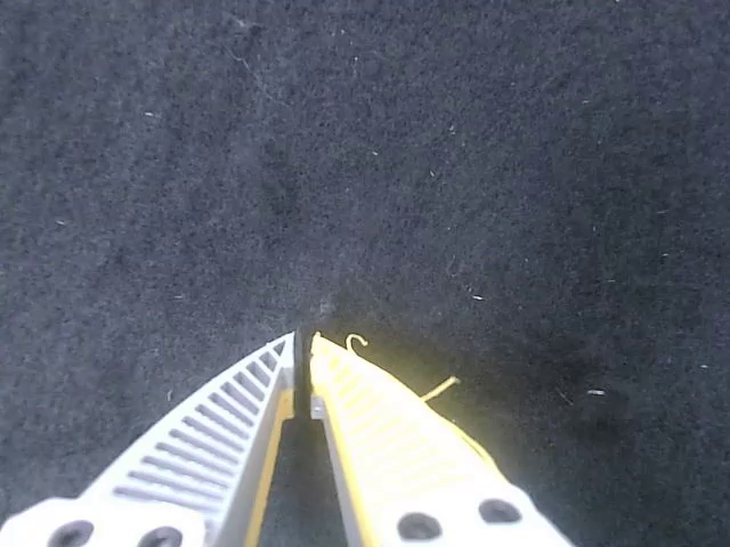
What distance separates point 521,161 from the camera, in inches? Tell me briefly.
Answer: Point 521,161 sits 5.4 in from the camera.
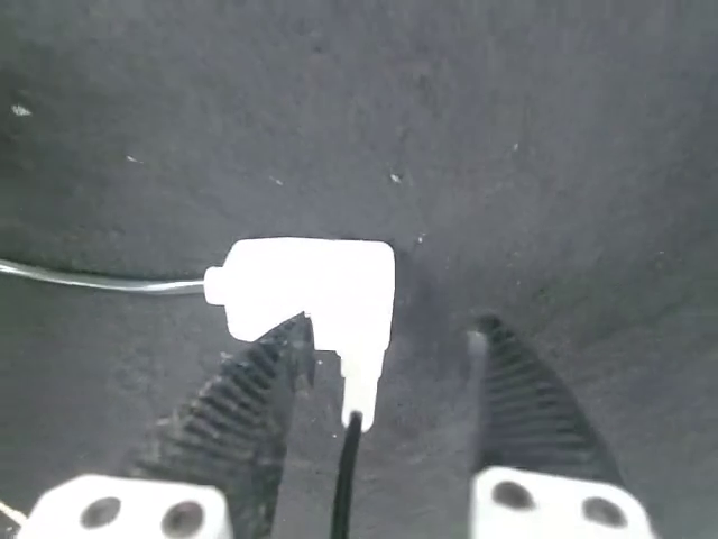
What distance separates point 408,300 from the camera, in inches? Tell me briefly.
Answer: Point 408,300 sits 6.7 in from the camera.
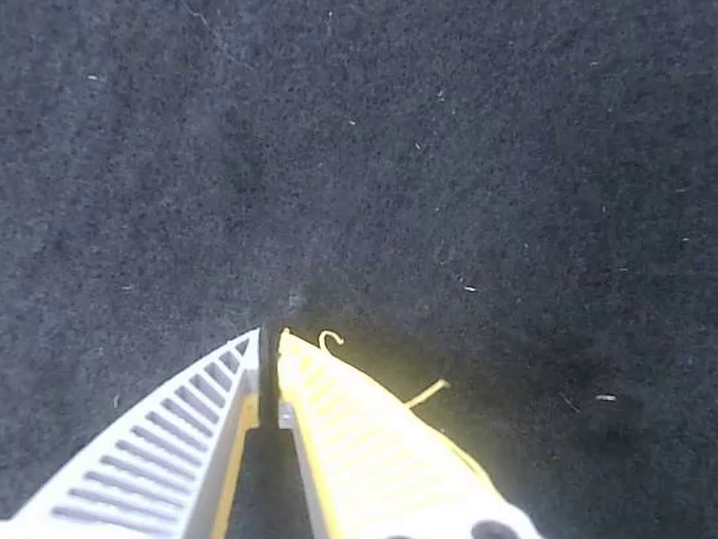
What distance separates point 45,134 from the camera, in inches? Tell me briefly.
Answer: Point 45,134 sits 5.0 in from the camera.
